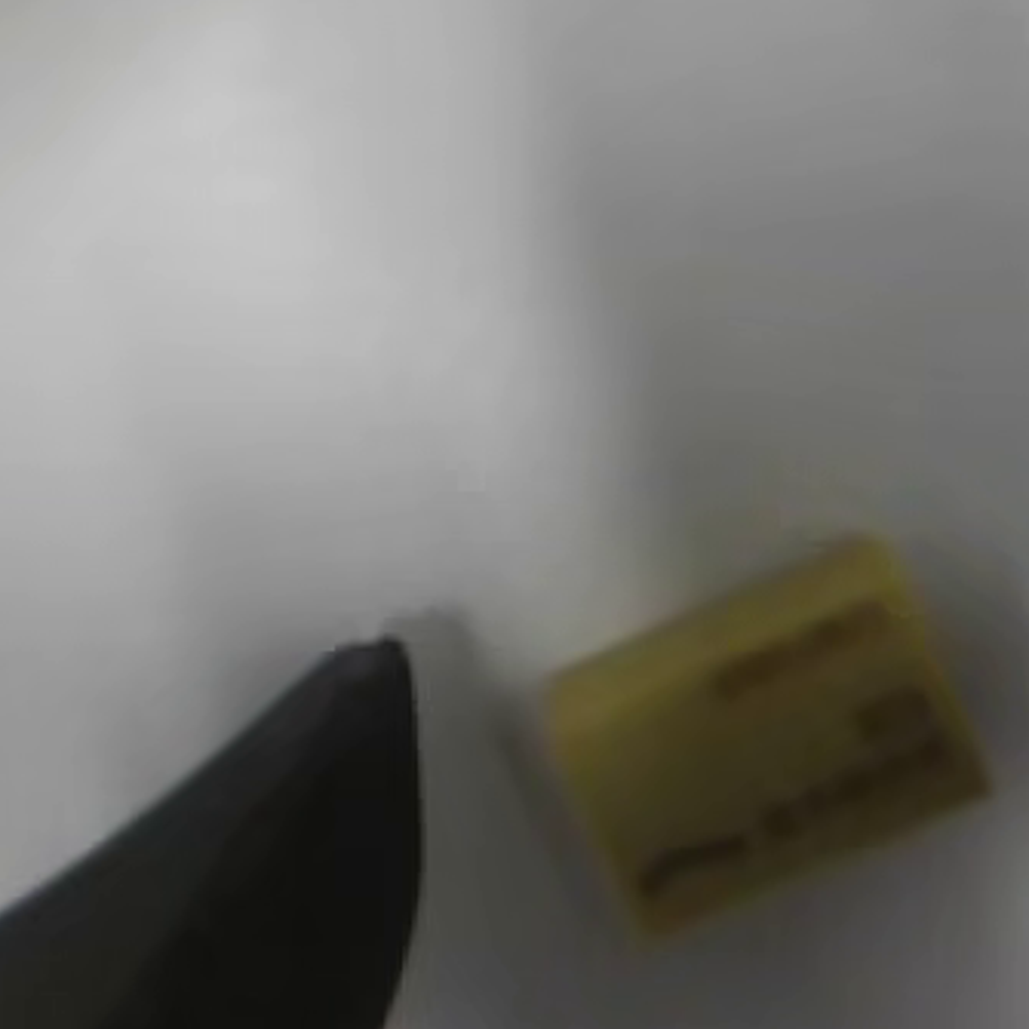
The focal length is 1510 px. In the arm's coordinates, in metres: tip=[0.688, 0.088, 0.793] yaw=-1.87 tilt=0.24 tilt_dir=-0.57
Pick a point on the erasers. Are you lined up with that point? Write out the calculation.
Erasers: at (769, 732)
Spot straight below the gripper: (754, 736)
Gap right in the image ≈ 0.002 m
Gap up in the image ≈ 0.000 m
Image right, in the arm's axes = (cos(yaw), sin(yaw)) = (cos(-1.87), sin(-1.87)) = (-0.295, -0.956)
Image up, in the arm's axes = (-sin(yaw), cos(yaw)) = (0.956, -0.295)
Move = gap right · image right + gap up · image up = 0.002 · (-0.295, -0.956) + 0.000 · (0.956, -0.295) = (-0.001, -0.002) m
Goal = tip + move = (0.688, 0.088) + (-0.001, -0.002) = (0.687, 0.086) m
Distance to move = √((-0.001)² + (-0.002)²) = 0.002 m
Lined up (within 0.02 m)? 0.002 < 0.02, so yes
